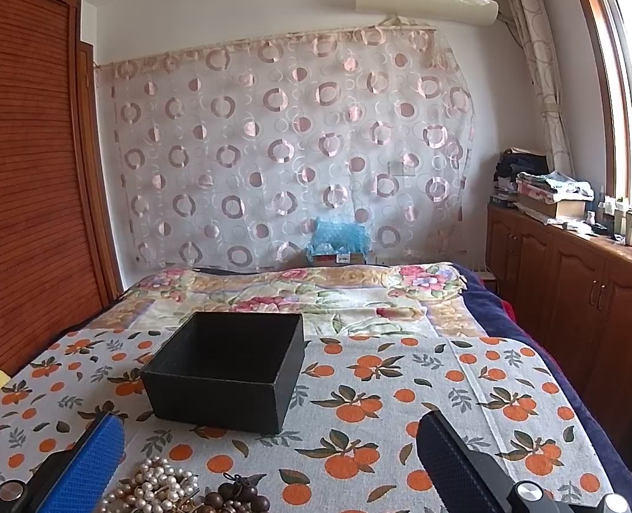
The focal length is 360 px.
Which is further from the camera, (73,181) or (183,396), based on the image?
(73,181)

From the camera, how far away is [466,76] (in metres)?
1.920

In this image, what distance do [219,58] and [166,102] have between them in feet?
1.418

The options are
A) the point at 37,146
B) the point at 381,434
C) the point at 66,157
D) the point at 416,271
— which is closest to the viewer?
the point at 381,434

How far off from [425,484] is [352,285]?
119.2 cm

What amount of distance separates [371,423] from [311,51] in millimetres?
2143

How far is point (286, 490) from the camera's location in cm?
22.0

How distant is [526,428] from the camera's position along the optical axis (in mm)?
260

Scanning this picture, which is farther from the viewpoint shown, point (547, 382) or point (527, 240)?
point (527, 240)

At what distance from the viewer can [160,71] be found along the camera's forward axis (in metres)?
1.933

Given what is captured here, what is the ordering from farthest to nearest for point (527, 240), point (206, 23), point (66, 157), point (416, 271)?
point (206, 23)
point (527, 240)
point (416, 271)
point (66, 157)

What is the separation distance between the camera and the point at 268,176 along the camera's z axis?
212.0 centimetres

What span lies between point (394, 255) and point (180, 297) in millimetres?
1335

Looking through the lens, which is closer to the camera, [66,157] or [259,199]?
[66,157]

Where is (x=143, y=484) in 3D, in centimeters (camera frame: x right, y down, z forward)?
(-12.7, 16.7, 20.5)

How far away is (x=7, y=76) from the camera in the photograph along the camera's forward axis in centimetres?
72.3

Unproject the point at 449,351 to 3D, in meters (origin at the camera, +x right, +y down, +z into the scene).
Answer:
(0.158, 0.105, 0.392)

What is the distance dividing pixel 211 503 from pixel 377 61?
2.241 m

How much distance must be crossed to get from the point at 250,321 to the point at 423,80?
2069 millimetres

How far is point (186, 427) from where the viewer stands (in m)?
0.286

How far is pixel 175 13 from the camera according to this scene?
6.077 feet

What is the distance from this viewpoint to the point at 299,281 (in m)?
1.465

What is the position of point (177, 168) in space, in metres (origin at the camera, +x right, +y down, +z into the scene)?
(-0.842, -0.575, 2.098)
